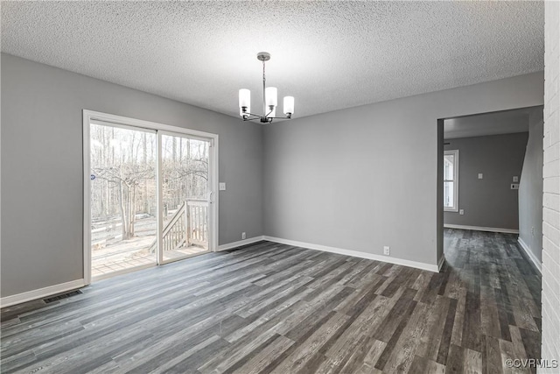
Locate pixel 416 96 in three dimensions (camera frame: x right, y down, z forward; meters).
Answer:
(2.09, -1.38, 3.93)

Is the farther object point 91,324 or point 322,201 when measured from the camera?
point 322,201

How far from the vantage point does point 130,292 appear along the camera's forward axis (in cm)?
302

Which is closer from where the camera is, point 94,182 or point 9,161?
point 9,161

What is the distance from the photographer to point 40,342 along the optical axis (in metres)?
2.10

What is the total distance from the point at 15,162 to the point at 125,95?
4.87 ft

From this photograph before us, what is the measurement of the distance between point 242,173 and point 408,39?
374 cm

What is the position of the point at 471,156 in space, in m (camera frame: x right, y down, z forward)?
(5.36, -0.86, 7.18)

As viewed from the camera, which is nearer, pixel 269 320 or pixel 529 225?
pixel 269 320

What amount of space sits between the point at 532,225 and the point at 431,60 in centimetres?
370

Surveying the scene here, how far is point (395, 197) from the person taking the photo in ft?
13.5

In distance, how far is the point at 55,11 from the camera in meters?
2.02

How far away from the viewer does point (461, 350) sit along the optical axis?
1.98 m

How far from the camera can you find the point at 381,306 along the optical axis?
8.78 ft

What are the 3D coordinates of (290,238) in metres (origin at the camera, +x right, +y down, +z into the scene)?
(0.23, 1.09, 5.41)

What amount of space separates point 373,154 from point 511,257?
298cm

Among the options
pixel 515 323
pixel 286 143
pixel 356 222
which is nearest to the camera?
pixel 515 323

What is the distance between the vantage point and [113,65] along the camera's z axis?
293 cm

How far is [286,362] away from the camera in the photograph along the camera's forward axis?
1.86 meters

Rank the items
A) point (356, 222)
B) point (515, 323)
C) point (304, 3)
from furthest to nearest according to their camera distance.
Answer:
point (356, 222) > point (515, 323) > point (304, 3)

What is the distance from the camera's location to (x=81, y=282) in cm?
319

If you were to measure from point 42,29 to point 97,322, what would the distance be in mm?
2675

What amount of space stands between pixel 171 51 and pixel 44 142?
1819mm
